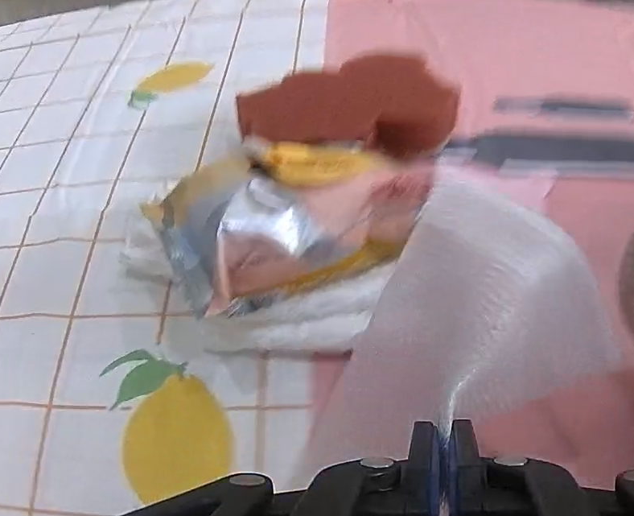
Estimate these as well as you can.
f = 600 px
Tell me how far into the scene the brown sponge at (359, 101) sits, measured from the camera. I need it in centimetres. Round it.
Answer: Approx. 33 cm.
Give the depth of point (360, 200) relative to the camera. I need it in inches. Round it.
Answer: Approx. 9 in.
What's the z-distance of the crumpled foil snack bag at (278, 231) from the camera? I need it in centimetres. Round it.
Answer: Approx. 23 cm.
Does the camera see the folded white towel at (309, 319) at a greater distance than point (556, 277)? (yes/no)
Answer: Yes.
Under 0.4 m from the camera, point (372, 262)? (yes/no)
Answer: Yes.
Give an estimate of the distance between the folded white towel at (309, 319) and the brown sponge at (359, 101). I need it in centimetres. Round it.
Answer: Approx. 14 cm.
